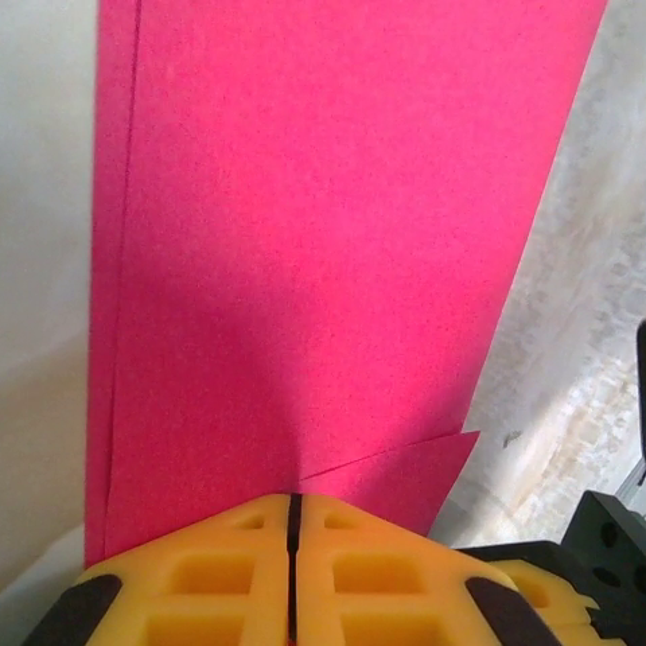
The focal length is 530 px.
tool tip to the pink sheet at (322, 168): 6.0 centimetres
